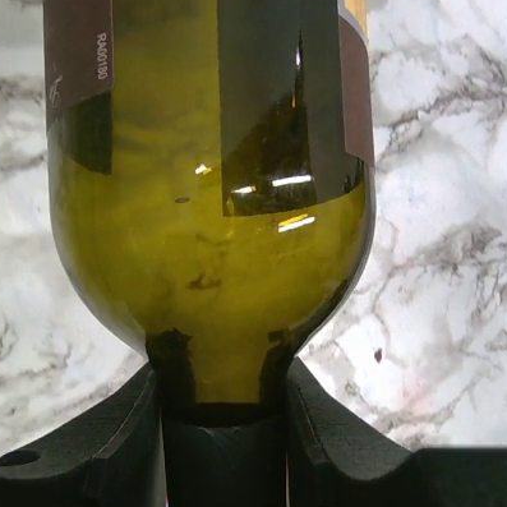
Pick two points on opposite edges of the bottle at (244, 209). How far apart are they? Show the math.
Actual size: about 7.4 cm
Edges: (52, 215), (373, 206)
Size in the image = sqrt((373 - 52)^2 + (215 - 206)^2) = 321 px
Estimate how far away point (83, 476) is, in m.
0.065
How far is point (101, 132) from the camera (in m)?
0.099
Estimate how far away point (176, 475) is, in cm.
11.6
